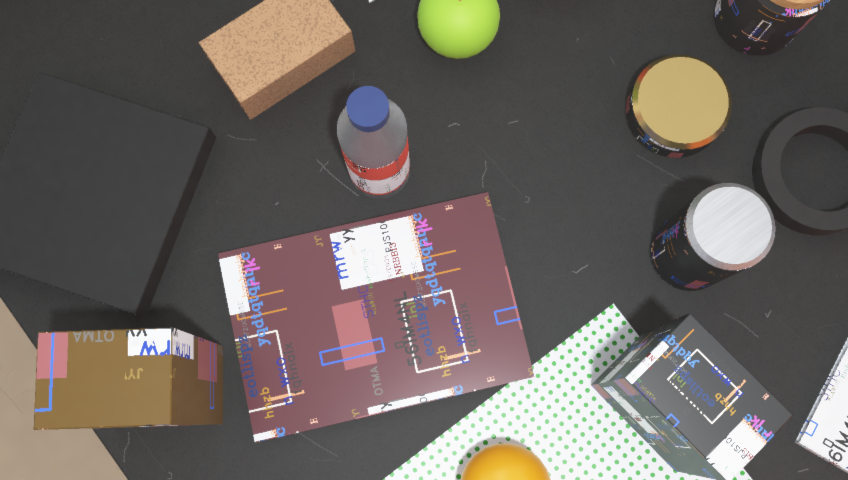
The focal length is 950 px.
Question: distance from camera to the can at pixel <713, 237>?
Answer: I'd estimate 69.3 centimetres.

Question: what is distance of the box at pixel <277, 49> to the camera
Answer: About 80.1 centimetres.

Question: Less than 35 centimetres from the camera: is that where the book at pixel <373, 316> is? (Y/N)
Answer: N

